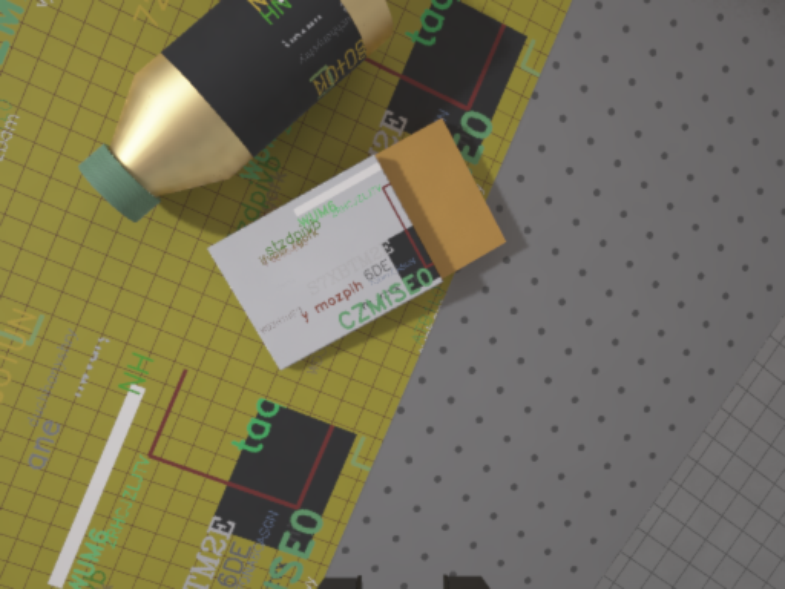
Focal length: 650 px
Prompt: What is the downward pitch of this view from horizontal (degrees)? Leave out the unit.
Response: 80

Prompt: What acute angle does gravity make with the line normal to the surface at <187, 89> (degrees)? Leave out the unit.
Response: 8

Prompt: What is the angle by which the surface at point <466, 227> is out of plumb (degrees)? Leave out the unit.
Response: 90

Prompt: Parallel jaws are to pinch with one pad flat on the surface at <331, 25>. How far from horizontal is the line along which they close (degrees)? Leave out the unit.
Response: 63

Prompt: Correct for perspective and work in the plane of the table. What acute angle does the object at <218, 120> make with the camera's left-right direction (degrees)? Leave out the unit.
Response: 42

